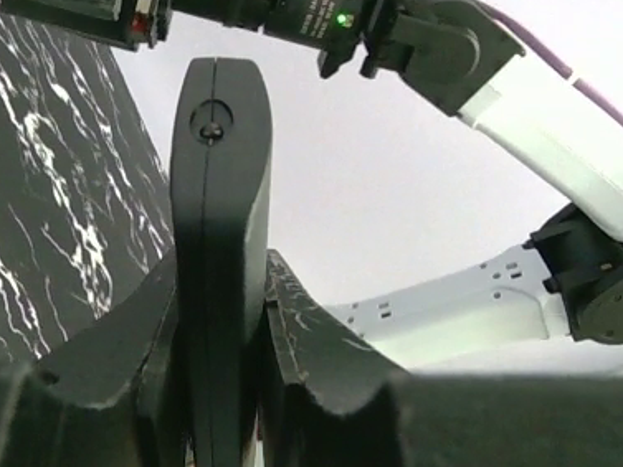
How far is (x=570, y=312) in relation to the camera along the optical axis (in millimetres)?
496

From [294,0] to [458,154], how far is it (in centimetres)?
51.4

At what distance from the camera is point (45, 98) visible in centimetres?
55.8

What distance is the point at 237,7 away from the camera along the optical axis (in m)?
0.343

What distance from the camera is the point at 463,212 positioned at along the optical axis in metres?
0.839

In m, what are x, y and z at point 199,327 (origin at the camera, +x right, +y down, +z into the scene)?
(-0.016, 0.013, 0.091)

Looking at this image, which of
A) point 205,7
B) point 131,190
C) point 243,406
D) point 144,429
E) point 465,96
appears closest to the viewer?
point 144,429

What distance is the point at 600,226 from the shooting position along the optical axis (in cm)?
47.4

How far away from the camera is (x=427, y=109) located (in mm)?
809

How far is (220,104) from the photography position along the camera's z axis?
0.290ft

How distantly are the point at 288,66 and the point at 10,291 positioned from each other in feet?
1.613

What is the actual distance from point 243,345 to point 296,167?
0.754 meters

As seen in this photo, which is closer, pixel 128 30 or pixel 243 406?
pixel 243 406

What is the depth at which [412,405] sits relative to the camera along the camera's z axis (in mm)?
38

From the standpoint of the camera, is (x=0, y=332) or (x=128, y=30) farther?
(x=0, y=332)

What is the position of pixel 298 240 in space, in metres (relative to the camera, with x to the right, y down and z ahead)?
(-0.019, 0.008, 0.868)

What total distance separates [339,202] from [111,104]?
318 millimetres

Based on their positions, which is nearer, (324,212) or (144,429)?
(144,429)

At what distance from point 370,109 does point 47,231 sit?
45.7 centimetres

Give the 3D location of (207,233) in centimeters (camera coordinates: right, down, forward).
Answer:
(-1.3, 0.0, 8.2)

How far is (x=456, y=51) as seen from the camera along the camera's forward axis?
1.176ft

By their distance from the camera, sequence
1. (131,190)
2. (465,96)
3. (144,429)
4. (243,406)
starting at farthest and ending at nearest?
(131,190) → (465,96) → (243,406) → (144,429)
